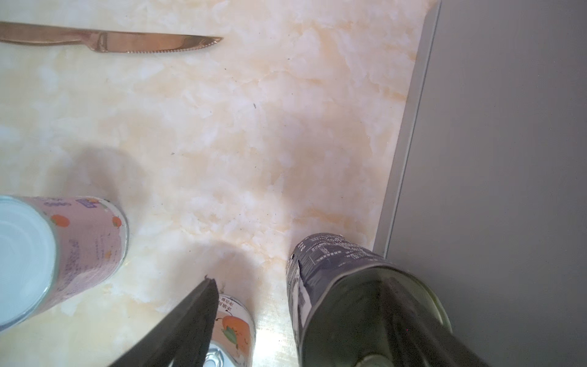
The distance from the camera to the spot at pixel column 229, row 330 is fifteen centimetres.
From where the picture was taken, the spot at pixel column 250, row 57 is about twenty-one centimetres away.
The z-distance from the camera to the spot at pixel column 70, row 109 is nineteen centimetres.
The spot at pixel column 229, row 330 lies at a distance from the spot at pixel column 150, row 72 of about twenty-two centimetres.
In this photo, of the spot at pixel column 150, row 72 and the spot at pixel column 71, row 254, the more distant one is the spot at pixel column 150, row 72.
